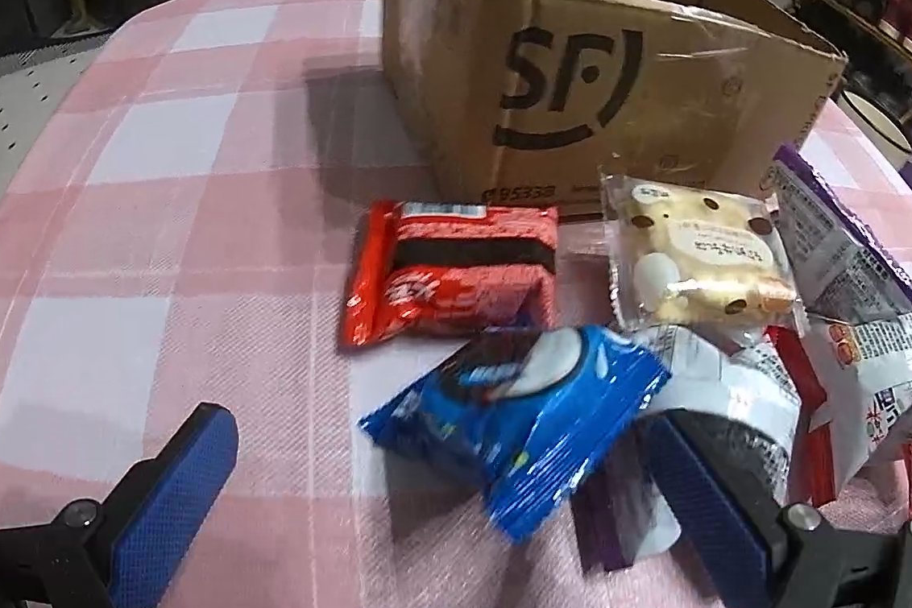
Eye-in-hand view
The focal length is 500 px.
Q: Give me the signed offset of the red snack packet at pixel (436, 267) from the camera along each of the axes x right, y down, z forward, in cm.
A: [-0.3, 0.0, 20.2]
